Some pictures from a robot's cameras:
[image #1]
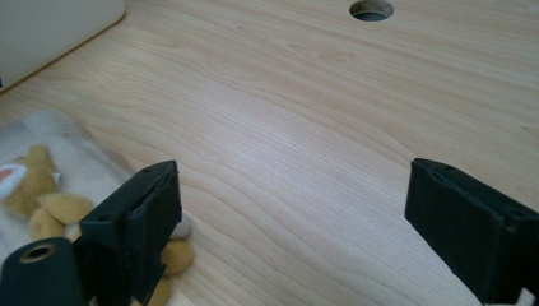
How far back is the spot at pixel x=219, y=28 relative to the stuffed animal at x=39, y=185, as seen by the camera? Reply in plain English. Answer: About 16.6 centimetres.
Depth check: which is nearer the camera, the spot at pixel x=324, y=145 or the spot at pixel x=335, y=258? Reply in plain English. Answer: That's the spot at pixel x=335, y=258.
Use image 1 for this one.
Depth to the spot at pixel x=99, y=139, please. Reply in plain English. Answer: Somewhere near 25.7 centimetres.
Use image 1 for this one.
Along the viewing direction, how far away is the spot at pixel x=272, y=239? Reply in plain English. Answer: The camera is 18.6 centimetres from the spot at pixel x=272, y=239.
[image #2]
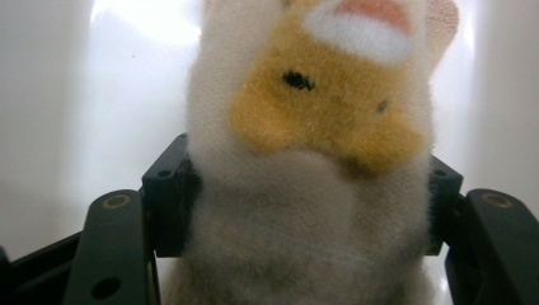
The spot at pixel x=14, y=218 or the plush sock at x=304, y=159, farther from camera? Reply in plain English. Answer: My answer is the spot at pixel x=14, y=218.
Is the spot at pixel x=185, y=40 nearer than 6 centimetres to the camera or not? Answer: Nope.
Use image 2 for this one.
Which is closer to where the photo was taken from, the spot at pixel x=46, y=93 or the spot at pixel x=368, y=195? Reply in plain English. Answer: I'd say the spot at pixel x=368, y=195.
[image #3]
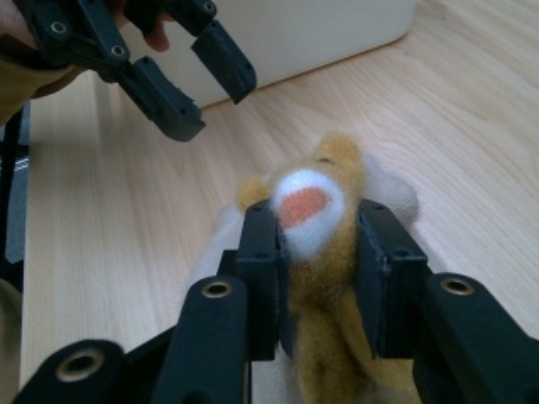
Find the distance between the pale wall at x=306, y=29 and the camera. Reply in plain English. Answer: About 30.2 centimetres from the camera.
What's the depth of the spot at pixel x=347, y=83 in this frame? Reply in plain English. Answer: The spot at pixel x=347, y=83 sits about 32.3 centimetres away.
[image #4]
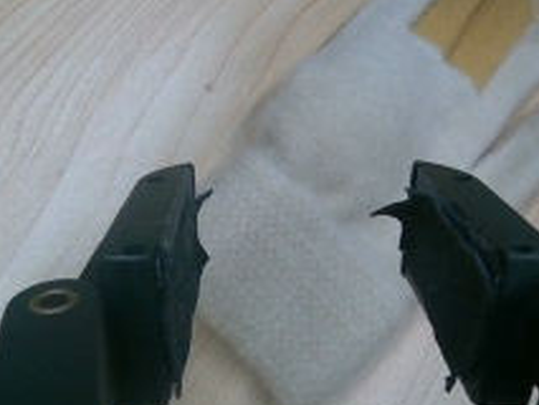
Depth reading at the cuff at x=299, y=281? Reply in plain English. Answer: It's about 18.0 centimetres away.
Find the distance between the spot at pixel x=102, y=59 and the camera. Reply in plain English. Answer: Approximately 20.5 centimetres.
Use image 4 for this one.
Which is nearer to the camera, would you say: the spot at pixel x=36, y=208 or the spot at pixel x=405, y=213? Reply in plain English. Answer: The spot at pixel x=405, y=213 is in front.
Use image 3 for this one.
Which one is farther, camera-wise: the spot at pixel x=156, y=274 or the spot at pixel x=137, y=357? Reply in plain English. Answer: The spot at pixel x=156, y=274, I'd say.
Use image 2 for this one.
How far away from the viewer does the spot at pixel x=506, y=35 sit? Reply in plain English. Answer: Close to 14.2 centimetres.
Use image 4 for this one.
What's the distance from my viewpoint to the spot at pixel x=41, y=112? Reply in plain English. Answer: Roughly 19.3 centimetres.
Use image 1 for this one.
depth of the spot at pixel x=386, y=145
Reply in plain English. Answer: 21.8 centimetres from the camera.
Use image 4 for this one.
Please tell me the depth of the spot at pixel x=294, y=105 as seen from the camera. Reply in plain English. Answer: Close to 18.4 centimetres.
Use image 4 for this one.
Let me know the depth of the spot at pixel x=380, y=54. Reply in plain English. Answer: The spot at pixel x=380, y=54 sits about 20.1 centimetres away.
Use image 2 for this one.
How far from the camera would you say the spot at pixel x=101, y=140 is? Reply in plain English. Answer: Somewhere near 11.9 centimetres.
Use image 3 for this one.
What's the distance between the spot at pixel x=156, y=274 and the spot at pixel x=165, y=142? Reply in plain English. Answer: Looks like 12.3 centimetres.
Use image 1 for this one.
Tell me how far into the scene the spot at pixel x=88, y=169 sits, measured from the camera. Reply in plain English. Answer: Around 20.2 centimetres.
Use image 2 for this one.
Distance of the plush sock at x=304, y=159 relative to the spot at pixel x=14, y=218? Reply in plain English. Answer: Straight line: 12.9 centimetres.
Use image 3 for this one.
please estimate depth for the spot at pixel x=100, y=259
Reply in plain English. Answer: 25.7 centimetres.
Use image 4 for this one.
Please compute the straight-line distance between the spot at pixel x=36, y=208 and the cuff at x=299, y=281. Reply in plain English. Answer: Roughly 9.0 centimetres.
